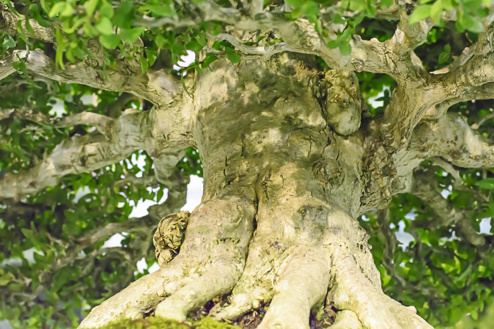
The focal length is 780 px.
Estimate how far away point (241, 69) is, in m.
0.655
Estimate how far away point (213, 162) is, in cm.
65.6
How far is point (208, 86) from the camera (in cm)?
66.5
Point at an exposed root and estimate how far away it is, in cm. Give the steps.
Position in the image: (199, 291)
Opposite edges: (156, 315), (238, 269)
Size in the image = √((238 − 156)² + (315 − 269)²) = 94 px
Actual size ≈ 6.4 cm
Distance from the camera = focal length × actual size ÷ size in the image = 780 × 6.4 ÷ 94 = 53.1 cm
